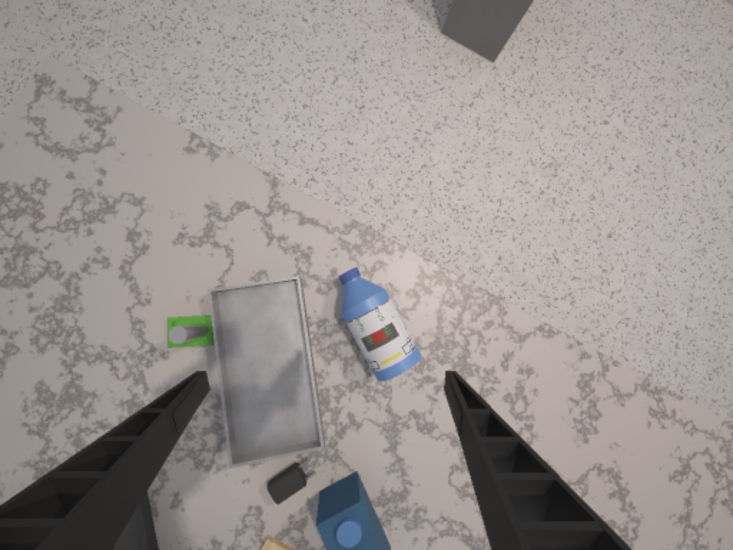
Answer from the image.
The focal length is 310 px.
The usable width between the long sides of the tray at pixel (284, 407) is 0.117 m.
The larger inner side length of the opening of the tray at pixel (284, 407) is 0.230 m.
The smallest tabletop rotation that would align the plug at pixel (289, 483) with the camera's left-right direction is 32 deg.
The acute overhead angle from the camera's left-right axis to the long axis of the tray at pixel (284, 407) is 81 deg.
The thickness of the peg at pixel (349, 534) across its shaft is 0.029 m.
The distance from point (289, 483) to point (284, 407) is 0.096 m.
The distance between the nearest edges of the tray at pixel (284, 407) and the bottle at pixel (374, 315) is 0.050 m.
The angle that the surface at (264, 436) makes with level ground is 0 deg.
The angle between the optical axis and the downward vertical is 7 deg.
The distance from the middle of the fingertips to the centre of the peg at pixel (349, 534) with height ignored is 0.240 m.
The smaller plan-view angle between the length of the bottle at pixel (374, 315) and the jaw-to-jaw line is 61 deg.
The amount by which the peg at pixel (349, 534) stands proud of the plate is 0.007 m.
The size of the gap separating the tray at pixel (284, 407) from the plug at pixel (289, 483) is 0.015 m.
